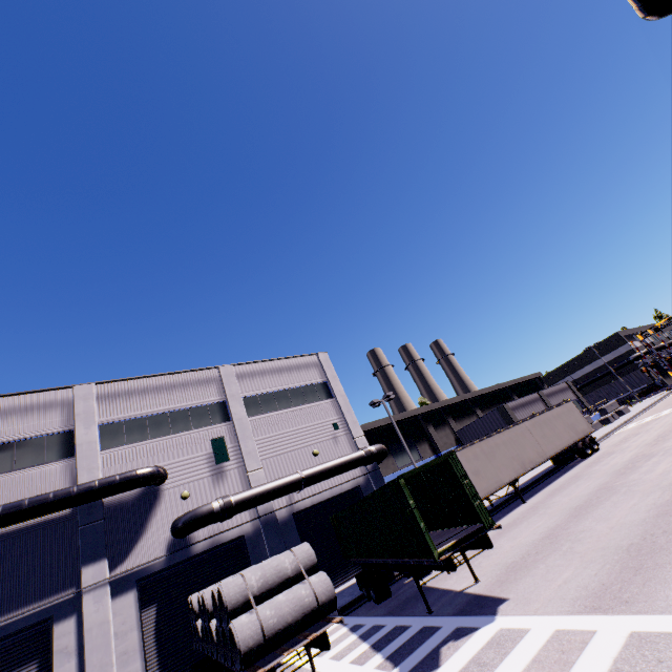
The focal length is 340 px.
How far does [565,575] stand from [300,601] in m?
6.52

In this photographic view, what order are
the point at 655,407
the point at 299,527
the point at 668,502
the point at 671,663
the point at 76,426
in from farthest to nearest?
the point at 655,407 → the point at 299,527 → the point at 76,426 → the point at 668,502 → the point at 671,663

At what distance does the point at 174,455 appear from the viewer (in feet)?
62.8

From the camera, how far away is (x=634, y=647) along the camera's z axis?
507 cm

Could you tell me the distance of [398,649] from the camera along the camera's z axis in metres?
8.68

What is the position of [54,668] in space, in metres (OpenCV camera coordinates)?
(-10.93, 12.88, 13.02)

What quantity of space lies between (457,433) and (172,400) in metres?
34.8

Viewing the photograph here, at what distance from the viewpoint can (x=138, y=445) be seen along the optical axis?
18.7 metres

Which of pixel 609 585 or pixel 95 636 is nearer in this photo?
pixel 609 585

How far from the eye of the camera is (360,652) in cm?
960

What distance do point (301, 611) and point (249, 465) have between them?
13.7 meters

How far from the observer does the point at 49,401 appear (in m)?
18.2

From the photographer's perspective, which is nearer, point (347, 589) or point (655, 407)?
point (347, 589)

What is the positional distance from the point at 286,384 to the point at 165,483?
32.2 feet

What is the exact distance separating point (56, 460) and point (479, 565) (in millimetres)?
19833

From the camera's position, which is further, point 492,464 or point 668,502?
point 492,464

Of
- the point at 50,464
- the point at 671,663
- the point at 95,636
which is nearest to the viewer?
the point at 671,663

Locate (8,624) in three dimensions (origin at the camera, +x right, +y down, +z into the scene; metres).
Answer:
(-12.84, 11.32, 13.20)

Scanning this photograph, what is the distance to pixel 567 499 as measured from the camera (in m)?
15.5

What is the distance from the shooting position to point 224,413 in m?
21.9

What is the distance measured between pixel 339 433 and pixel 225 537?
32.0ft

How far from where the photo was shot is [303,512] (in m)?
20.5

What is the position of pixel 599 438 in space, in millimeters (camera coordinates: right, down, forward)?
(23484, 9141, 30000)
